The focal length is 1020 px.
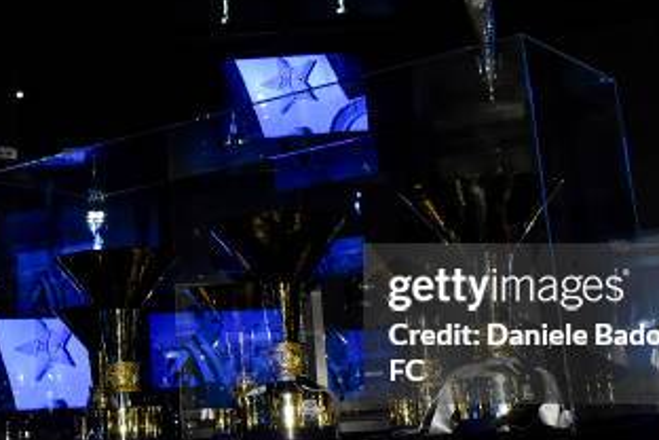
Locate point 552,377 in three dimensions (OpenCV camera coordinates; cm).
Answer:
(38, 27, 182)

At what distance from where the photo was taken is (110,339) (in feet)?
8.13

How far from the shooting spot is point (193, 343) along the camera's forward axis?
2.48m

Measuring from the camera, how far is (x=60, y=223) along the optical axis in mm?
2724

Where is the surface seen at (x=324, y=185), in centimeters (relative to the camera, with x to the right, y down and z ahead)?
(-1, -8, 236)

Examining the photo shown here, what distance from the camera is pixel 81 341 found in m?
2.61

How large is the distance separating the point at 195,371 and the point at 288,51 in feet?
9.66

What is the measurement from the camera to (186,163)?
2.59m

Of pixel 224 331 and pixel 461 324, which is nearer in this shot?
pixel 461 324

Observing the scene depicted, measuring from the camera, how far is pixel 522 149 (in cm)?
187

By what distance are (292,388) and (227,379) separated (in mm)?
389

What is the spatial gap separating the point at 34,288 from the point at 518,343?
139 centimetres

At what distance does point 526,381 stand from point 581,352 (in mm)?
159

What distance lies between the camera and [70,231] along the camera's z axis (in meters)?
2.72

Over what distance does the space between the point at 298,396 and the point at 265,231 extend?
360 mm

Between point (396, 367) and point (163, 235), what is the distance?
0.77 m

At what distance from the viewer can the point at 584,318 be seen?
6.39ft

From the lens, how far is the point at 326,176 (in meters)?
2.36

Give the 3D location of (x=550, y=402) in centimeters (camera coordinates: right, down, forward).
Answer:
(37, 31, 176)
